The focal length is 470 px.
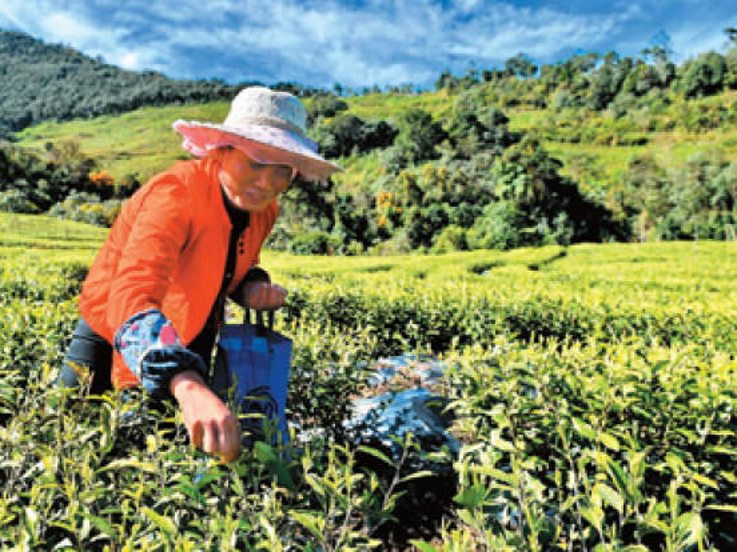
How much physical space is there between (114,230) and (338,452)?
1.61m

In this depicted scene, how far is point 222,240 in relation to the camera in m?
1.77

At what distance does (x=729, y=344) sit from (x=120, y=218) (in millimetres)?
5699

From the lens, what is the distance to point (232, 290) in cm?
220

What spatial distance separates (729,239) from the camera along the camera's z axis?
29.8 meters

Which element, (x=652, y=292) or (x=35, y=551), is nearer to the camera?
(x=35, y=551)

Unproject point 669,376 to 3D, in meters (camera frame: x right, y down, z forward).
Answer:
(1.66, 0.55, 2.62)

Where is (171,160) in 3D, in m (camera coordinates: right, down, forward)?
(-32.76, -19.21, 76.72)

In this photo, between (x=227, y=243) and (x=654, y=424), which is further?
(x=654, y=424)

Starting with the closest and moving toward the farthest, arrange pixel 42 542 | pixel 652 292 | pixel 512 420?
pixel 42 542 → pixel 512 420 → pixel 652 292

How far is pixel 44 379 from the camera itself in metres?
1.53

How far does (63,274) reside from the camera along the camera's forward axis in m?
8.17

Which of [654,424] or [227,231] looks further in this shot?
[654,424]

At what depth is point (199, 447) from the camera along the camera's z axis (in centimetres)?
121

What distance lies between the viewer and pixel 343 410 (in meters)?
3.07

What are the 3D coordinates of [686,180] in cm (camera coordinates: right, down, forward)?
(2749, -826, 4108)

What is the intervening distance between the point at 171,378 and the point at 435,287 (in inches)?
242

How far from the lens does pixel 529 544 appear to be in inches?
48.4

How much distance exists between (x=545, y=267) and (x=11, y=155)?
178 ft

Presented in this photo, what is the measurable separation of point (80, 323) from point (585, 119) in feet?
273

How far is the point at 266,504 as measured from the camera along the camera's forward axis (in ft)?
3.89

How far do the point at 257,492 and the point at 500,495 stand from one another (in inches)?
33.2

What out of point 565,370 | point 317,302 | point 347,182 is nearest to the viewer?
point 565,370
